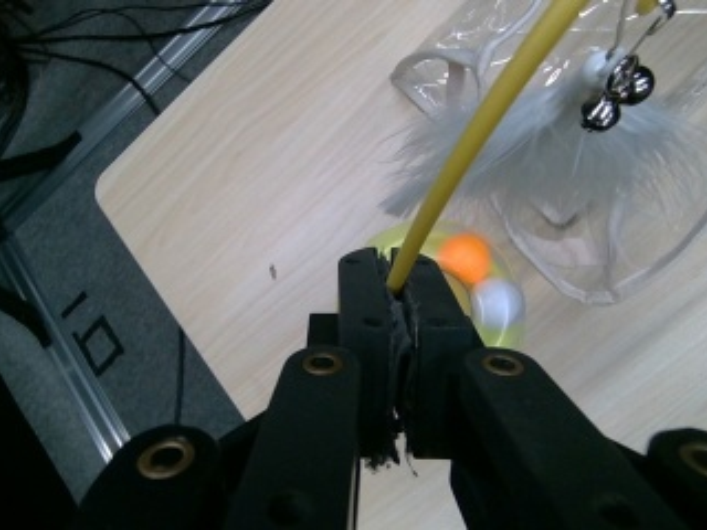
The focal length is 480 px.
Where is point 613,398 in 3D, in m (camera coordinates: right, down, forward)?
(0.209, 0.108, 0.389)

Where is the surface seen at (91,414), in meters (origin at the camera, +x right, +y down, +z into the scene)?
(-0.692, 0.394, 1.244)

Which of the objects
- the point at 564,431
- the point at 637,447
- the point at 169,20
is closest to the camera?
the point at 564,431

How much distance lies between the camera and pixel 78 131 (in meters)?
1.336

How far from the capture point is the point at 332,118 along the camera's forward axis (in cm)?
46.6

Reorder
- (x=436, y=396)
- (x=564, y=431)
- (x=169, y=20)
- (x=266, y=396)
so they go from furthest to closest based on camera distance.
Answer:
(x=169, y=20) → (x=266, y=396) → (x=436, y=396) → (x=564, y=431)

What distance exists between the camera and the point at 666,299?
386 millimetres

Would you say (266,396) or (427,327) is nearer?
(427,327)

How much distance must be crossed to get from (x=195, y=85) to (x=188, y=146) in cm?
6.8

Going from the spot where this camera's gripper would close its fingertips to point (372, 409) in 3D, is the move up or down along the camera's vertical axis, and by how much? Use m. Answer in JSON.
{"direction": "down", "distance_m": 0.019}

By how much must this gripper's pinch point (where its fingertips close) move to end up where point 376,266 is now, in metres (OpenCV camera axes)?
(-0.001, -0.007, 0.016)

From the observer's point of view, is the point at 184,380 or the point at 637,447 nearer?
the point at 637,447

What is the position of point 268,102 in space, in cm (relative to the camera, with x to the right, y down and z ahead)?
(-8.6, -16.5, 48.4)

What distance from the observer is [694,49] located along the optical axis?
39.7cm

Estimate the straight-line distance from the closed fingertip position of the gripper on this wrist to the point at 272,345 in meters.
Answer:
0.365

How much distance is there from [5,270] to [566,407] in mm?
1650

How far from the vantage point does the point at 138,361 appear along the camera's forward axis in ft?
4.018

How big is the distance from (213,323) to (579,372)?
1.111 feet

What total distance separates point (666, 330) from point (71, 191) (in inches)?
56.17

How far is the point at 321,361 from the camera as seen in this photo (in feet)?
0.254

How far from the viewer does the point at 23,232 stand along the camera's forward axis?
1354 mm

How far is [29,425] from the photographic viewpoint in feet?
4.190

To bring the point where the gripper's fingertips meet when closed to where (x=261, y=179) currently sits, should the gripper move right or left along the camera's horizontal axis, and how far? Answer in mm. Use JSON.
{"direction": "left", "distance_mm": 99}

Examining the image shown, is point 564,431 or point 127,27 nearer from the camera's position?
point 564,431

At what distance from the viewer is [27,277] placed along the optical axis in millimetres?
1332

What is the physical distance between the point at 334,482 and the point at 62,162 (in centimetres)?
156.0

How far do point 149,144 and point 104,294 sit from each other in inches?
35.26
